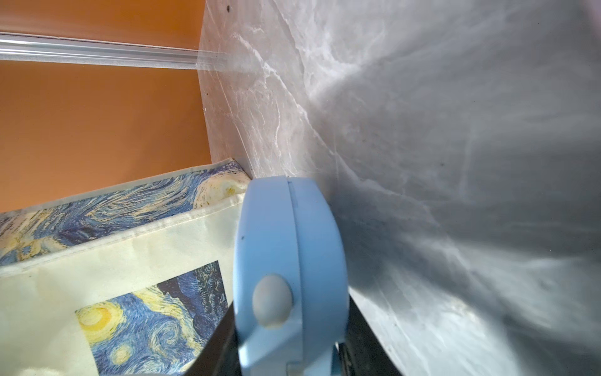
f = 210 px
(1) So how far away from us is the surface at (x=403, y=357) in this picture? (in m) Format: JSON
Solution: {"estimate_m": 0.108}
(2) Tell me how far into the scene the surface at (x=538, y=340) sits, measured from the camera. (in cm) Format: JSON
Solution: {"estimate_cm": 6.2}
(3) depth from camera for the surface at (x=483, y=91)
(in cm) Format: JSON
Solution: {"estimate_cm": 6.4}
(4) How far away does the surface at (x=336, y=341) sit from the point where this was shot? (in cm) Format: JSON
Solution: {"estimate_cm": 7.2}
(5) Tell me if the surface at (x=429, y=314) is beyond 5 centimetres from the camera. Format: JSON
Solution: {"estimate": true}
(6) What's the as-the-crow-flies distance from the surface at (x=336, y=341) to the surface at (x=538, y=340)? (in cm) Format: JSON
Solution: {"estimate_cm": 5.9}
